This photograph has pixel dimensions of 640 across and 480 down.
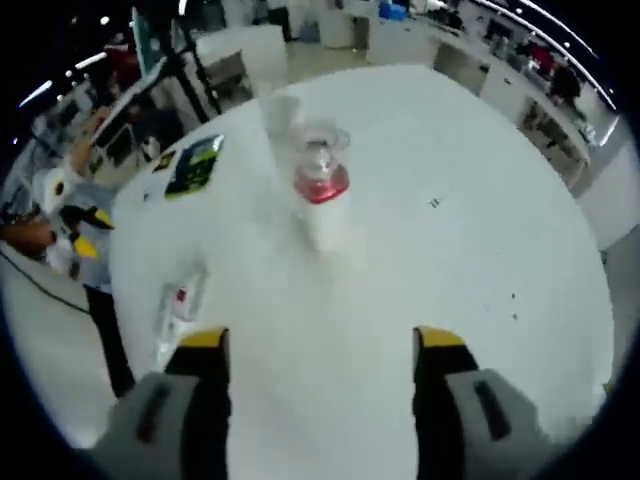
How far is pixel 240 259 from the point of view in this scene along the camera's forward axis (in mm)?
265

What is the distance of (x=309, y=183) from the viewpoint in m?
0.149

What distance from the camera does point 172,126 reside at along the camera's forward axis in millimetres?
1213

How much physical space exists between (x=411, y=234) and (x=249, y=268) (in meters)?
0.219

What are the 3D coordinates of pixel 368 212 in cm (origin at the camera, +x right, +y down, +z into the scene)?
(6.5, -3.4, 28.1)

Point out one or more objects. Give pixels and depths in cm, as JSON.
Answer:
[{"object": "red-collared bottle", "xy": [324, 205], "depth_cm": 16.1}]

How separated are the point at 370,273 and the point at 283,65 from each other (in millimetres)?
2042

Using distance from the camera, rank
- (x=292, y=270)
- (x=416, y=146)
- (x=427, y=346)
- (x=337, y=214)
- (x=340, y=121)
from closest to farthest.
(x=427, y=346), (x=337, y=214), (x=292, y=270), (x=416, y=146), (x=340, y=121)

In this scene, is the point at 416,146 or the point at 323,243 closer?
the point at 323,243

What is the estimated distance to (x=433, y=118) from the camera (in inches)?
14.76

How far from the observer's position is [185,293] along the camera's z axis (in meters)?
0.221

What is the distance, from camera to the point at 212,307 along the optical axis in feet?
0.787

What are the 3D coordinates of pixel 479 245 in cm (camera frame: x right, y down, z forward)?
(23.8, 1.2, 24.8)

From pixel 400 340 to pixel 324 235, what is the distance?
0.496ft

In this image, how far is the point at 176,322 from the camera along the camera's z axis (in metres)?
0.207

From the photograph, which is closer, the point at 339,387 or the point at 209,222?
the point at 339,387

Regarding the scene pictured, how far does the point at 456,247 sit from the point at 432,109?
14.53 inches

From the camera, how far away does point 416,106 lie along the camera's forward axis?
1.297 feet
